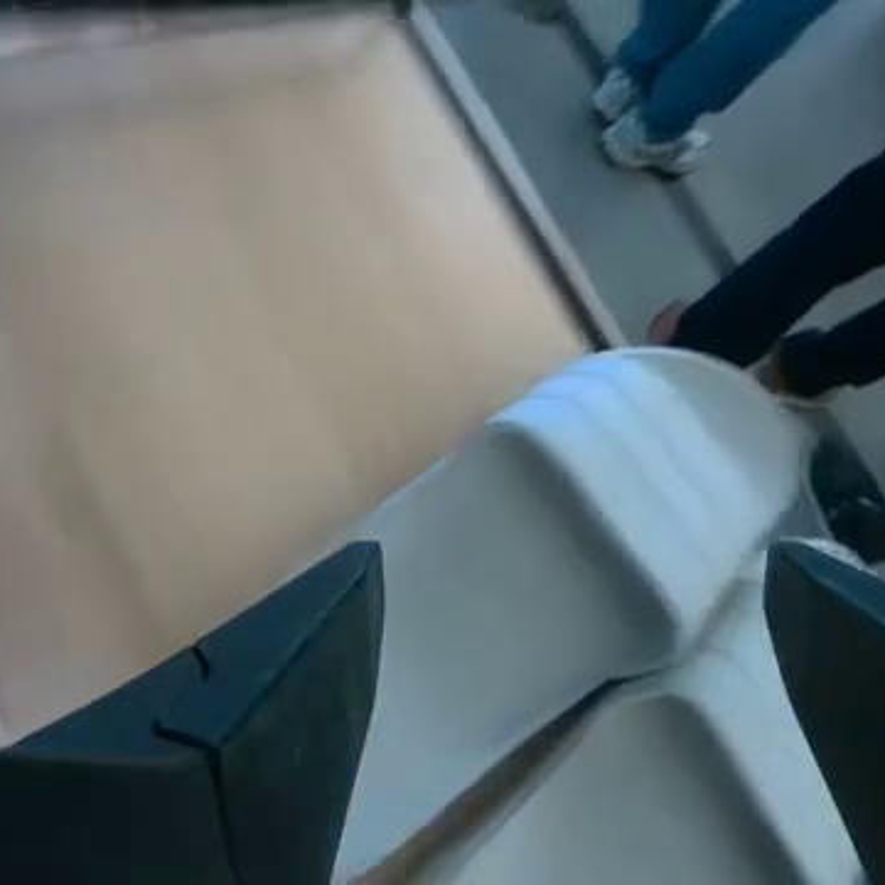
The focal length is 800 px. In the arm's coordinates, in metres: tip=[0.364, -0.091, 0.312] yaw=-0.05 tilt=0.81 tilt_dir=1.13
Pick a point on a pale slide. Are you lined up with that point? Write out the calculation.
Pale slide: at (596, 566)
Spot straight below the gripper: (354, 681)
Gap right in the picture ≈ 0.072 m
Gap up in the picture ≈ 0.037 m
Picture right, in the arm's axes = (cos(yaw), sin(yaw)) = (cos(-0.05), sin(-0.05)) = (0.999, -0.050)
Picture up, in the arm's axes = (-sin(yaw), cos(yaw)) = (0.050, 0.999)
Move = gap right * picture right + gap up * picture up = 0.072 * (0.999, -0.050) + 0.037 * (0.050, 0.999) = (0.074, 0.033) m
Target = tip + move = (0.364, -0.091) + (0.074, 0.033) = (0.438, -0.058) m
Length of the move = sqrt(0.074^2 + 0.033^2) = 0.081 m
Lined up (within 0.02 m)? 0.081 >= 0.02, so no
